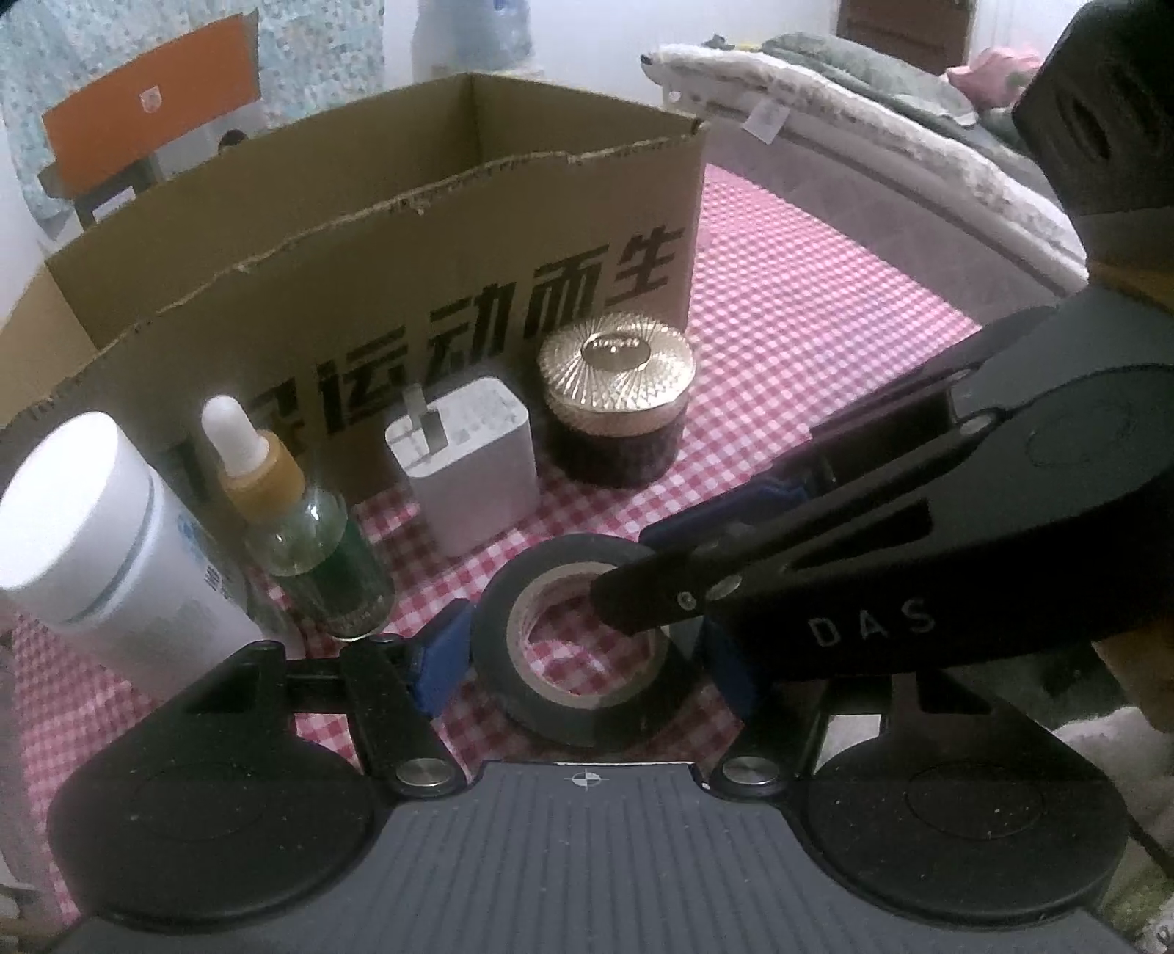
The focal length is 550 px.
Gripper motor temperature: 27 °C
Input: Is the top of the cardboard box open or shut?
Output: Open
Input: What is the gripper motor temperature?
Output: The gripper motor temperature is 27 °C.
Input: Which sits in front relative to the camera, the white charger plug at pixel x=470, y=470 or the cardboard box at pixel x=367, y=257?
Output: the cardboard box
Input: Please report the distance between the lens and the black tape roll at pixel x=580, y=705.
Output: 0.136m
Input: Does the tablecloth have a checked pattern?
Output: Yes, the tablecloth has a red and white checked pattern.
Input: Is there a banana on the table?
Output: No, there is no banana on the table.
